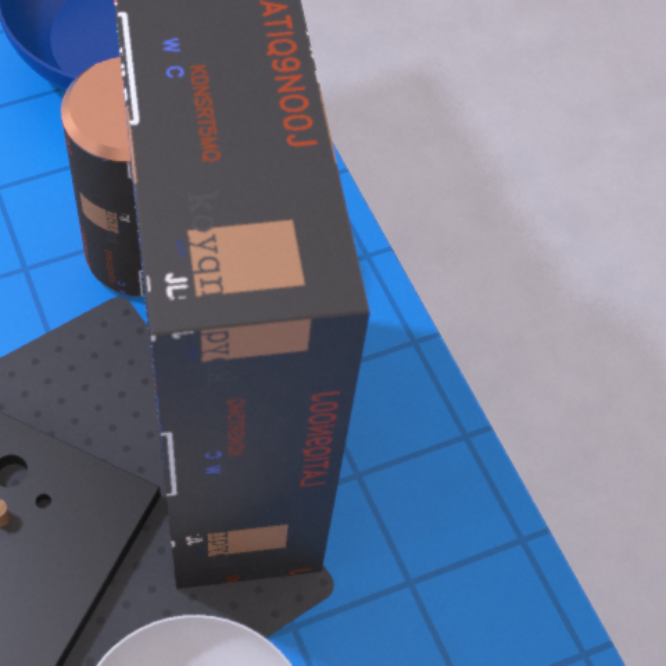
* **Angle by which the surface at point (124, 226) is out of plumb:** 0°
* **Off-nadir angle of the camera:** 32°
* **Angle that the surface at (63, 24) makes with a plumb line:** 90°
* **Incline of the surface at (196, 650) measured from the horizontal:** 44°
